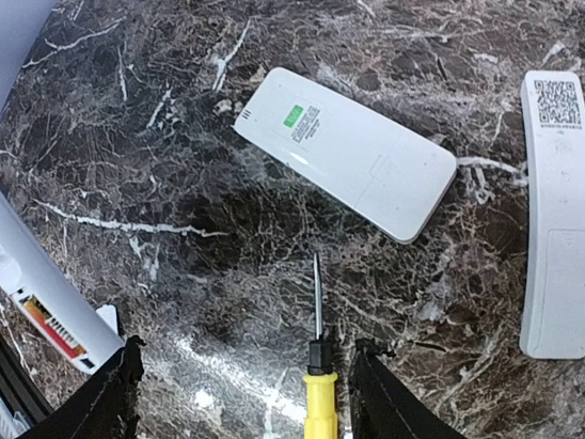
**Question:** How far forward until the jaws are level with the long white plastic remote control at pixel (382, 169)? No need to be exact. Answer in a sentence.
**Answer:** The long white plastic remote control at pixel (382, 169) lies ahead of the gripper tips, along the gripper axis, by 11 cm.

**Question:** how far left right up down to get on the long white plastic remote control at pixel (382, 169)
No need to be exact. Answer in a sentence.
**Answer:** For a straight-on approach to the long white plastic remote control at pixel (382, 169), shift the end effector 7 cm right and 1 cm up.

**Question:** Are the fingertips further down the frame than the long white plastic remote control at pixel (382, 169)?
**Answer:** Yes.

